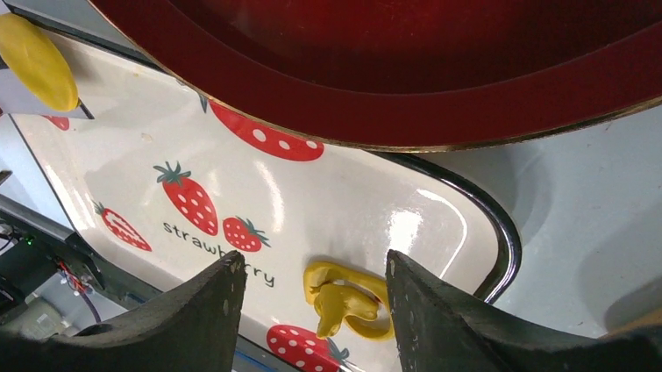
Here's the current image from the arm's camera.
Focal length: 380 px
Query: Question for the scene: gripper goes 4 inches ahead in its facing direction — is the glossy red plate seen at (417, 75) still beyond it? Return JSON.
Result: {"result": false}
Query: Does the end effector need a leftward or rightward shift to align with the glossy red plate? Return JSON.
Result: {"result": "right"}
